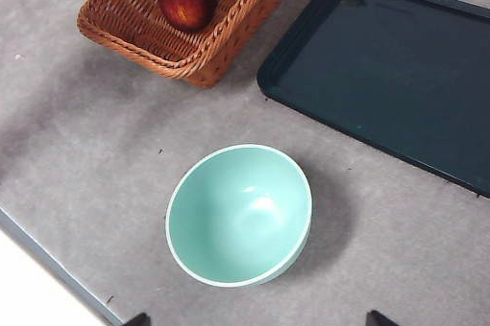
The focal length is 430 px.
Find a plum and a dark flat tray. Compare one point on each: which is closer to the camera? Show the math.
Plum: pixel (185, 9), depth ≈ 46.6 cm
Dark flat tray: pixel (422, 81), depth ≈ 38.8 cm
Depths: 38.8 < 46.6
Closer to the camera: dark flat tray
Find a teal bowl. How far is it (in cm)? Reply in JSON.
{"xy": [239, 214], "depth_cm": 38.7}
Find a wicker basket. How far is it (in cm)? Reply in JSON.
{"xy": [149, 37], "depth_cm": 50.9}
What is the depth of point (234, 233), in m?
0.385
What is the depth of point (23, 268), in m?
0.449
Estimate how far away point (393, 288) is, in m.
0.334
